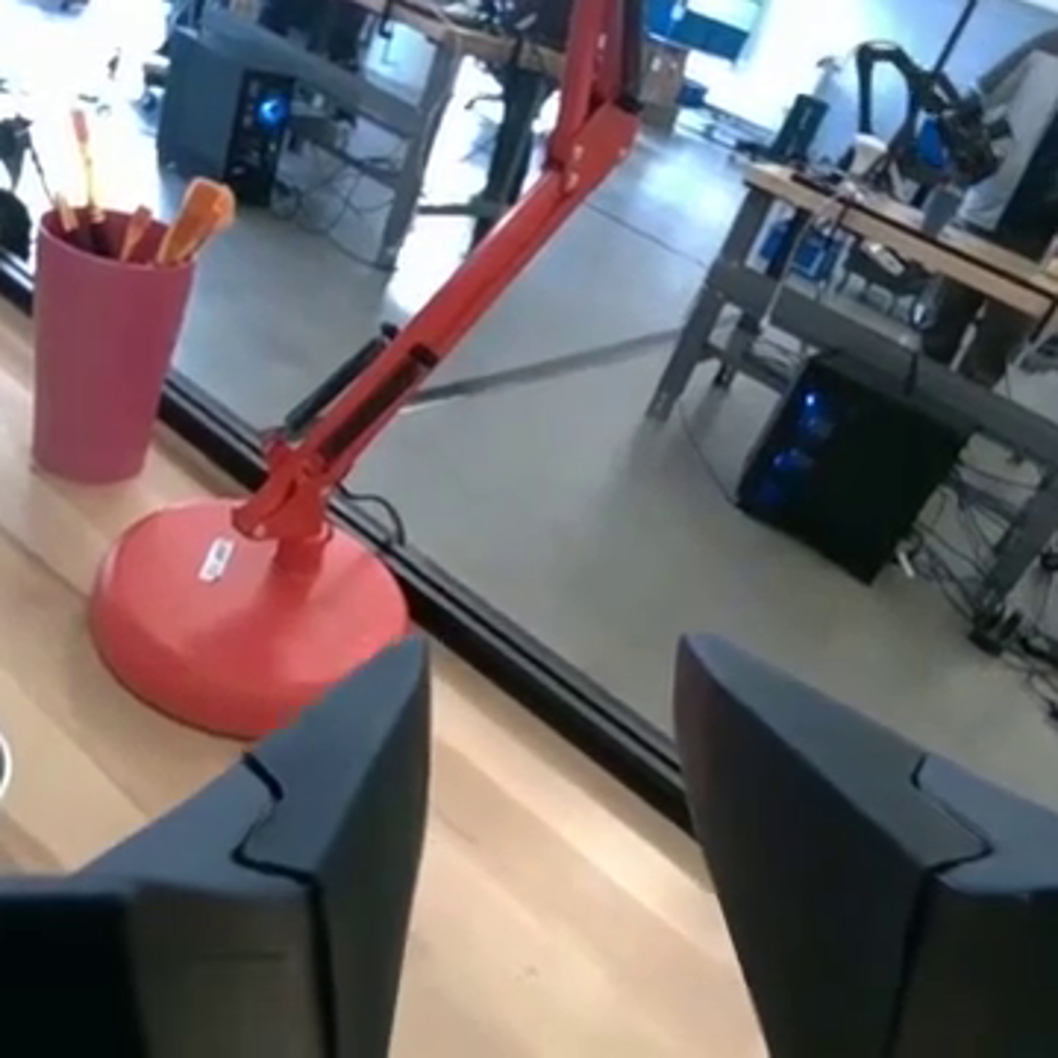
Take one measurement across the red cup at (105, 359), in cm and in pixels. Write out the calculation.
Actual span ≈ 14.2 cm
Endpoints: (93, 484), (120, 215)
Span in the image = sqrt((120 - 93)^2 + (484 - 215)^2) = 270 px
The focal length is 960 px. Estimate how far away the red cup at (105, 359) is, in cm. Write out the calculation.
Distance from the camera = focal length * actual span / span in the image = 960 * 14.2 / 270 = 50.5 cm
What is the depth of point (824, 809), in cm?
7.4
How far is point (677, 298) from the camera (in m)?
4.266
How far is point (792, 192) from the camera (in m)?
2.637
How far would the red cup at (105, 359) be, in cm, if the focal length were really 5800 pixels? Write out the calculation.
Distance from the camera = focal length * actual span / span in the image = 5800 * 14.2 / 270 = 305.0 cm
